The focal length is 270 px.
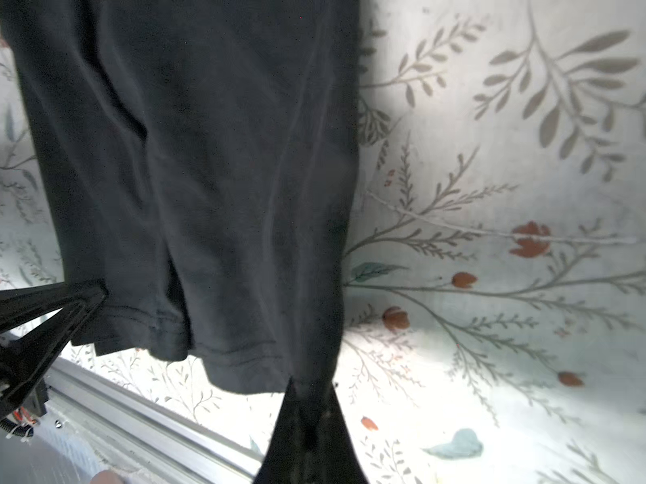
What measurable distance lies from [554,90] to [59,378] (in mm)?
435

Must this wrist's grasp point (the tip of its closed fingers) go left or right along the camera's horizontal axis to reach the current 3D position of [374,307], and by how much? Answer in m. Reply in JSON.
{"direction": "right", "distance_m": 0.027}

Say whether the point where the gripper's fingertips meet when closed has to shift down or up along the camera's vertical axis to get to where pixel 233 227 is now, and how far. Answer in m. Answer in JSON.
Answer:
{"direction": "up", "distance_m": 0.055}

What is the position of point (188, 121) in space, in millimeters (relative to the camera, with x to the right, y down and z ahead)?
(-60, -51, 119)

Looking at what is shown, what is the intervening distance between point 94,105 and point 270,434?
0.209 meters

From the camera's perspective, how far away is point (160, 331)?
6.77 inches

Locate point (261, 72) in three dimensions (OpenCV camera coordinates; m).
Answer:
(-0.025, -0.065, 0.108)

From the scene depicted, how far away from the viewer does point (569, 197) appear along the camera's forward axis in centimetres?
9.1

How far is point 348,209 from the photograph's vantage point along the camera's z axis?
0.115m

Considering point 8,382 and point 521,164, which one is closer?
point 521,164

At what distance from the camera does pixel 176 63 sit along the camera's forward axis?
11.6 centimetres

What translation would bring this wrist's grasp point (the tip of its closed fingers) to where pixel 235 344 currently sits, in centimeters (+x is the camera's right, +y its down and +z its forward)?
(-4.1, 0.2, 4.7)

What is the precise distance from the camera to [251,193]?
12.3 cm

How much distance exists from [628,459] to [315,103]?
0.165 m

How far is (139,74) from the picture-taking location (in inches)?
4.61

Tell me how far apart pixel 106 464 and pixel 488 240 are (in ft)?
1.261

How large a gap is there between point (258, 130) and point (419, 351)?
11.4 centimetres

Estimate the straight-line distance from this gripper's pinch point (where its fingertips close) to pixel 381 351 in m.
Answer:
0.045

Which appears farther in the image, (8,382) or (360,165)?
(8,382)

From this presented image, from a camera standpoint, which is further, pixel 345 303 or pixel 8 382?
pixel 8 382

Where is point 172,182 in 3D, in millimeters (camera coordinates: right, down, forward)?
(-69, -26, 122)

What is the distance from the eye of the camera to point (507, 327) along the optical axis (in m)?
0.106

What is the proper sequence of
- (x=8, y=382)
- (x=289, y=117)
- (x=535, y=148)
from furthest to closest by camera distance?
(x=8, y=382)
(x=289, y=117)
(x=535, y=148)

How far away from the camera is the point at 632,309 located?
0.300 feet

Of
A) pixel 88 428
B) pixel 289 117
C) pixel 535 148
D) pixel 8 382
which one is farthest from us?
pixel 88 428

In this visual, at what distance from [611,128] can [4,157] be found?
0.392 m

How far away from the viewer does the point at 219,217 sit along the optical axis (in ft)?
0.414
